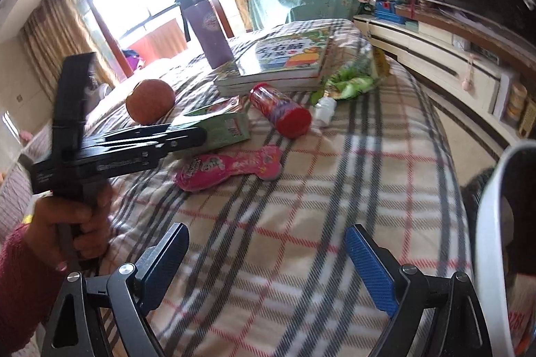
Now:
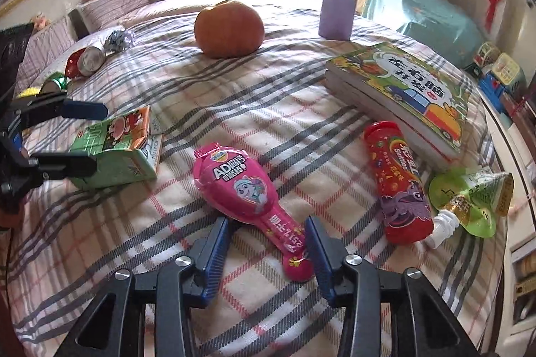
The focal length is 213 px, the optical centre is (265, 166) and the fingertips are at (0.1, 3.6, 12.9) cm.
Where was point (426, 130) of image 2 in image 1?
[289, 73]
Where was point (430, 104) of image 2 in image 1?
[291, 57]
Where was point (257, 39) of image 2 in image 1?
[171, 97]
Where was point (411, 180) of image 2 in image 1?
[279, 99]
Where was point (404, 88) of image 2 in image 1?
[268, 61]
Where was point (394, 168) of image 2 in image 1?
[266, 102]
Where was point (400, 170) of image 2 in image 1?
[269, 99]
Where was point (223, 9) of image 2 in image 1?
[139, 90]
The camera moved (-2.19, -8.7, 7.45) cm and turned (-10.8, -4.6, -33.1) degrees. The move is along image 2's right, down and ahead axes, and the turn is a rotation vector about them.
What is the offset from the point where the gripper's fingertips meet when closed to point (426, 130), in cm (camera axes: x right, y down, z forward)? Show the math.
Same point in image 1: (289, 73)
Lens distortion: significant, but it mostly cancels in the depth
With the camera's turn undone = (289, 73) rotated by (10.8, 4.6, 33.1) degrees = (374, 58)
Disparity in y = 58 - 130 = -72 px
Pixels from centre = 58 - 166 = -108 px
Depth = (focal length · move down - pixels from centre · move ahead) / disparity = (213 · (-8.7) - (-108) · 7.45) / (-72) = (-1853.1 - (-804.6)) / (-72) = -1048.5 / (-72) = 14.6 cm
Right of the camera ≈ 14.2 cm
Down from the camera ≈ -3.1 cm
From the fingertips = (right, down, depth) - fingertips = (14.2, -3.1, 14.6) - (0.1, 3.6, 12.9) = (14.1, -6.7, 1.7) cm
Between the fingers? no
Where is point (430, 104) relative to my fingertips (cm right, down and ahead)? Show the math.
Same point in image 1: (291, 57)
Lens distortion: too large to triangulate
Estimated depth ≈ 16.3 cm
Right of the camera ≈ 17.0 cm
Down from the camera ≈ -6.4 cm
From the fingertips = (right, down, depth) - fingertips = (17.0, -6.4, 16.3) - (0.1, 3.6, 12.9) = (16.9, -10.0, 3.4) cm
Between the fingers? no
